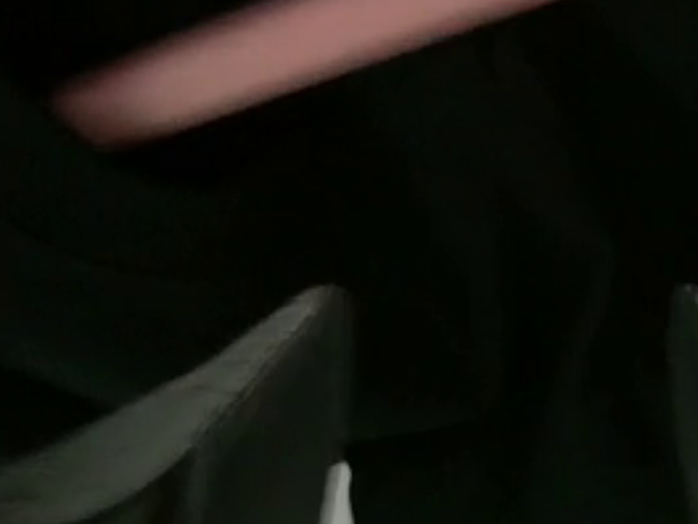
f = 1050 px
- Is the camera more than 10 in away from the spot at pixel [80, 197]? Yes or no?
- No.
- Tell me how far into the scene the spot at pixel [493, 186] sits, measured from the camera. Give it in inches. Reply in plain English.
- It's roughly 8.9 in from the lens.
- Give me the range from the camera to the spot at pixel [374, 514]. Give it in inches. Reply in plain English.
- 12.3 in.
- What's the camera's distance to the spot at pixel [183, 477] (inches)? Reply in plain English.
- 3.5 in, roughly.
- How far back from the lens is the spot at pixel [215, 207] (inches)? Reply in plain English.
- It's about 8.4 in away.
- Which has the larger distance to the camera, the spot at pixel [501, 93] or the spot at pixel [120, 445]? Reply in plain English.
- The spot at pixel [501, 93], I'd say.
